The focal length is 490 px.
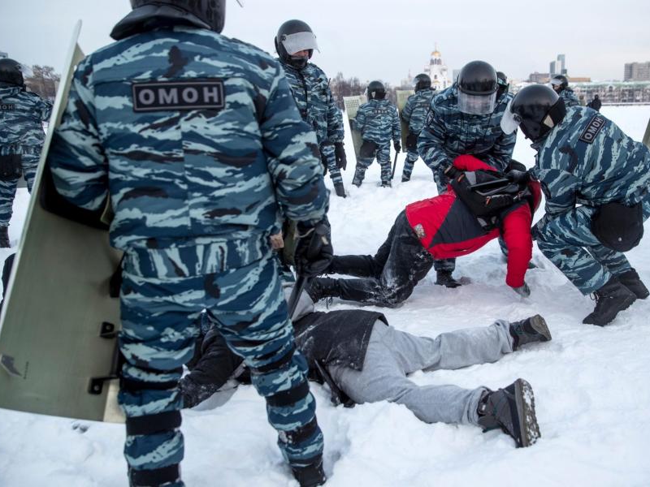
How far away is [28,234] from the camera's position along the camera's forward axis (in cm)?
133

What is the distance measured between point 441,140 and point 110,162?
324 cm

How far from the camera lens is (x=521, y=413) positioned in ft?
5.66

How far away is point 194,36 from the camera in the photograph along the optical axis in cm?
135

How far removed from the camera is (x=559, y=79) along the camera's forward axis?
8.83m

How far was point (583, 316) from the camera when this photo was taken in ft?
9.71

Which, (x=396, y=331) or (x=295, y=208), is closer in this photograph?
(x=295, y=208)

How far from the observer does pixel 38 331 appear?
4.65 ft

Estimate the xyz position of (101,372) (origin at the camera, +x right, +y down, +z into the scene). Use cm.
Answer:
(-71, 42, 159)

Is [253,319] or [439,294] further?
[439,294]

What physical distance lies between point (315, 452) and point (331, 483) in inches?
5.0

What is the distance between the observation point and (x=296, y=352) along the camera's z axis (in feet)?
5.33

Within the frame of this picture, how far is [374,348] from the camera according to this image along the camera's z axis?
211 centimetres

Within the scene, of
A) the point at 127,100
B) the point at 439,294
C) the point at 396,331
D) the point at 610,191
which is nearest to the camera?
the point at 127,100

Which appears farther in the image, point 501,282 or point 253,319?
point 501,282

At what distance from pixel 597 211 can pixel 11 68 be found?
17.1 ft

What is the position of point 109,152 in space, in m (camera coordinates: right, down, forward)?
(-0.57, -0.24, 1.32)

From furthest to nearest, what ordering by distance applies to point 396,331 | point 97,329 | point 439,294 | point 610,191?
point 439,294 → point 610,191 → point 396,331 → point 97,329

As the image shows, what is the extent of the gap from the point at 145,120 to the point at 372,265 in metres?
2.46

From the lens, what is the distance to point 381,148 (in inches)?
307

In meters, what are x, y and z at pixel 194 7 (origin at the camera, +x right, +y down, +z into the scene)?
(-0.36, -0.66, 1.38)

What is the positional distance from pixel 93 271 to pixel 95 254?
0.05 metres

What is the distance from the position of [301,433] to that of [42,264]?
0.93m
